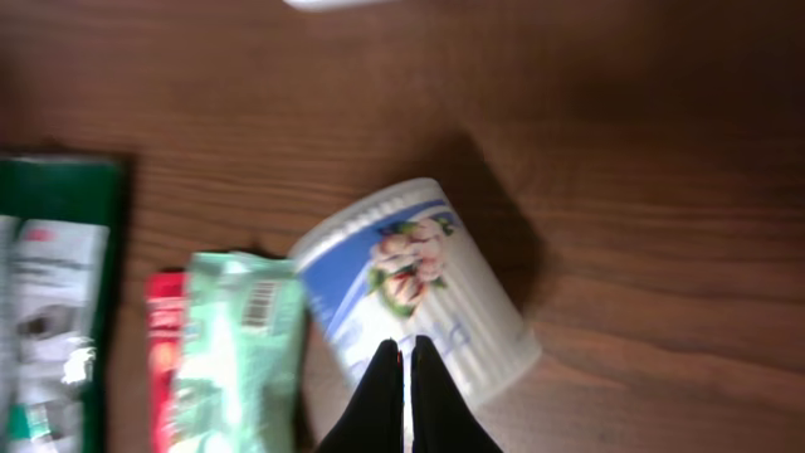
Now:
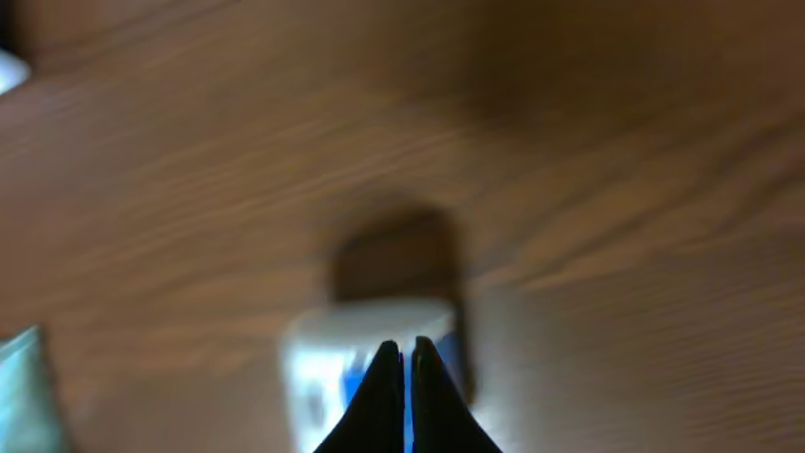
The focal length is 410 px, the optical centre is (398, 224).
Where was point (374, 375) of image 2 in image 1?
on the gripper
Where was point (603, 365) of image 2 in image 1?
out of view
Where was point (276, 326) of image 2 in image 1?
[634, 362]
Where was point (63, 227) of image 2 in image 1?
[395, 158]
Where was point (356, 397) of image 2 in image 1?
on the gripper
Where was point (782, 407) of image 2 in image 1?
out of view
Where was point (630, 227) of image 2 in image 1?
out of view
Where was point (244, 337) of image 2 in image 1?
[585, 360]
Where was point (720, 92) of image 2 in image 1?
out of view
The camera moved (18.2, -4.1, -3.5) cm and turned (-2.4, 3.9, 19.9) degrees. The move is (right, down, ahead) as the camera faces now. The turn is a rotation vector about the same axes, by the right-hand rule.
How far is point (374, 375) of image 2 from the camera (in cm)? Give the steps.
In image 1: it moves with the camera, so can't triangulate
Depth by eye ~ 7.4 cm
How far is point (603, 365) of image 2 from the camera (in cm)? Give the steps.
In image 1: out of view, so can't triangulate
Depth by eye ~ 20.3 cm
